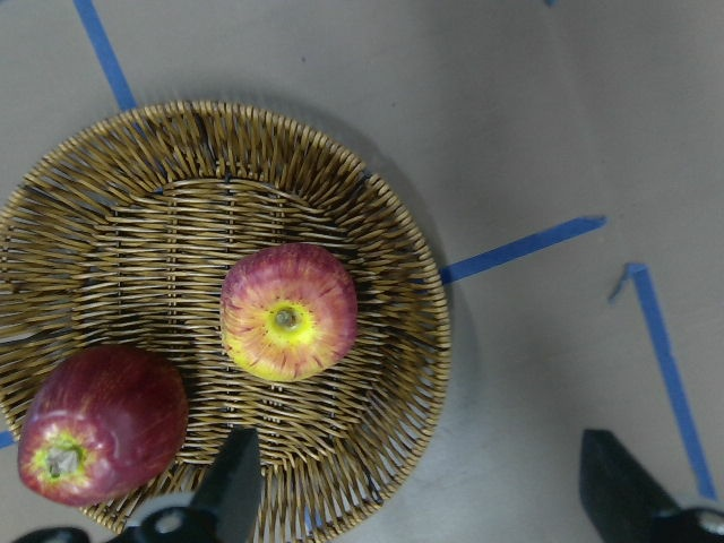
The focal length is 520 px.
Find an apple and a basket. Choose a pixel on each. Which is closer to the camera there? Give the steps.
Apple: pixel (287, 294), depth ≈ 23.6 cm
Basket: pixel (125, 231), depth ≈ 29.2 cm
Compare the depths: 23.6 < 29.2
Closer: apple
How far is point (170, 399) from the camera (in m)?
0.276
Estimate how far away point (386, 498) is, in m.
0.288
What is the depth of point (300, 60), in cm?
28.1
